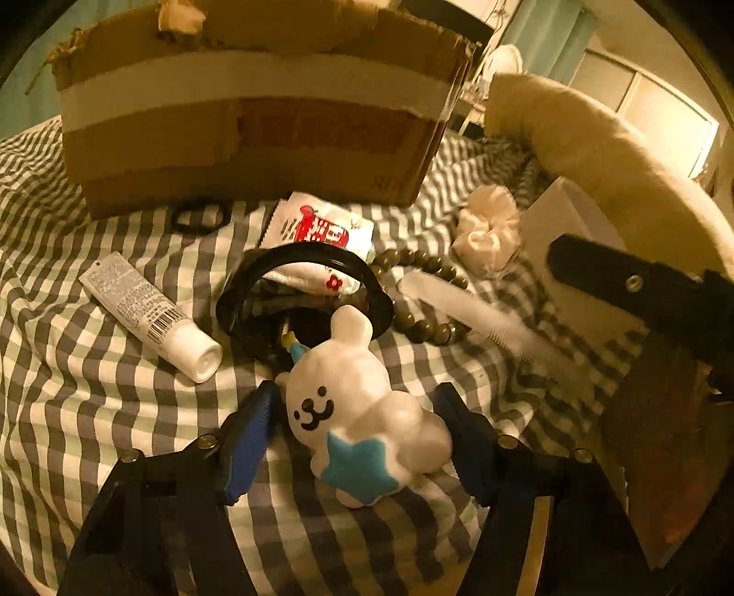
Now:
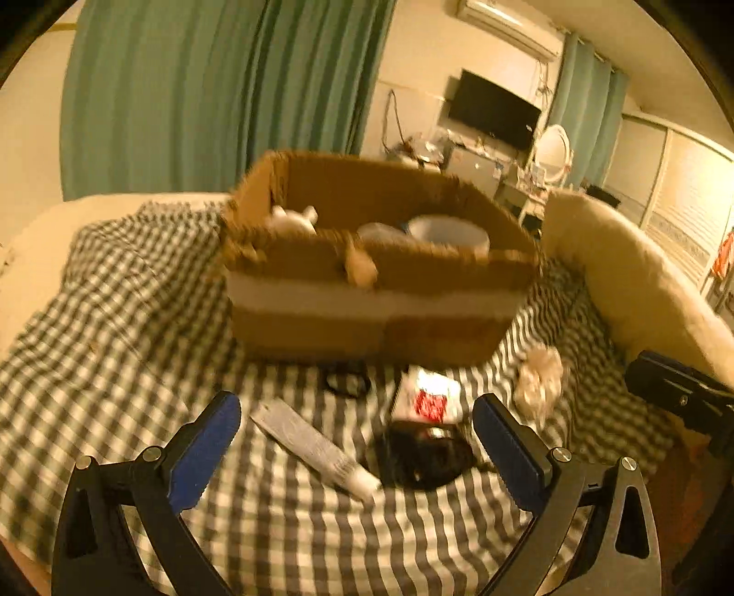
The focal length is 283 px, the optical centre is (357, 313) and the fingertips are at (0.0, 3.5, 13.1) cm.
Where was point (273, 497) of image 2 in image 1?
[71, 373]
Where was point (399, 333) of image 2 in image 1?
[264, 131]
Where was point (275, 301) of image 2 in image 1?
[100, 106]
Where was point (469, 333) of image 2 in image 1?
[374, 139]
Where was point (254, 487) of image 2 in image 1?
[52, 360]
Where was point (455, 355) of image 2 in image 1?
[360, 178]
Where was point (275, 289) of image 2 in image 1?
[98, 90]
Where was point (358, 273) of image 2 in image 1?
[176, 19]
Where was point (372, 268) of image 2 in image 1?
[198, 16]
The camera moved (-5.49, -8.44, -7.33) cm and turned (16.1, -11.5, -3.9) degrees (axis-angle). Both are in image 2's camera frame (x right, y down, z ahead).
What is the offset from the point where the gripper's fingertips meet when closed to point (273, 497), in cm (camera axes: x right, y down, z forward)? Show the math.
Same point in image 1: (71, 373)
Lens distortion: too large to triangulate
Depth ≈ 16.3 cm
Right of the camera ≈ -5.9 cm
Down from the camera ≈ 13.0 cm
Offset = (right, down, depth) − fingertips = (-5.9, 13.0, 16.3) − (0.0, 3.5, 13.1) = (-5.9, 9.5, 3.2) cm
Between the fingers? no
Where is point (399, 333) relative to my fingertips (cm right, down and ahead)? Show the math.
Same point in image 1: (264, 131)
Lens distortion: too large to triangulate
Depth ≈ 23.6 cm
Right of the camera = (x − centre x) × depth / focal length = (399 − 357) × 23.6 / 283 = 3.5 cm
Down from the camera = (y − centre y) × depth / focal length = (333 − 313) × 23.6 / 283 = 1.7 cm
Offset = (right, down, depth) − fingertips = (3.5, 1.7, 23.6) − (0.0, 3.5, 13.1) = (3.5, -1.8, 10.5) cm
Between the fingers? no
